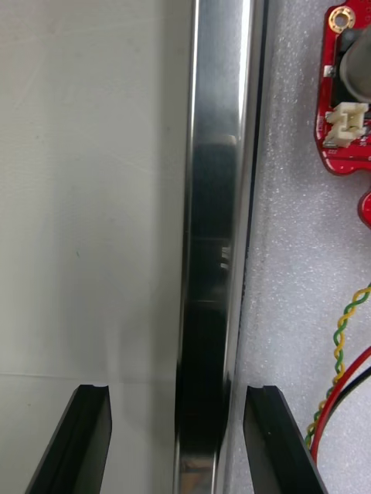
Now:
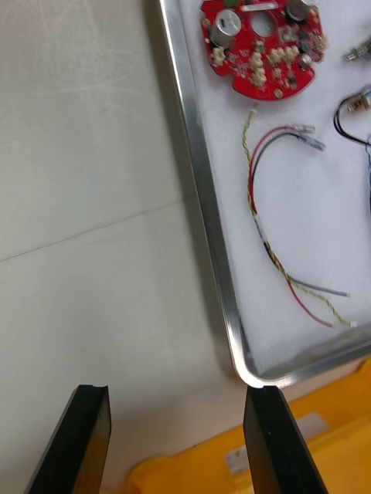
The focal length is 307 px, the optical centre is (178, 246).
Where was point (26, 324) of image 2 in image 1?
out of view
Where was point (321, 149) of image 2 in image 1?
out of view
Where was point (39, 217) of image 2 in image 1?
out of view
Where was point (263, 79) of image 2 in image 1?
out of view
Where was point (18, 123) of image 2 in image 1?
out of view
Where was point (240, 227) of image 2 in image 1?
out of view
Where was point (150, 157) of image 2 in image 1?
out of view
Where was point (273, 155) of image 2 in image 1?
out of view
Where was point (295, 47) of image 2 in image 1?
out of view
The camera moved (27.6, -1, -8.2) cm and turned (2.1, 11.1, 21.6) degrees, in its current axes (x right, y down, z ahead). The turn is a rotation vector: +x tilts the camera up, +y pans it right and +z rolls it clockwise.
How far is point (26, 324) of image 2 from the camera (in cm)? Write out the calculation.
Same point in image 1: out of view, so can't triangulate
Depth by eye ≈ 22.2 cm
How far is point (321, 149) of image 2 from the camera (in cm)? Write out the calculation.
Same point in image 1: out of view, so can't triangulate
Depth by eye ≈ 25.8 cm
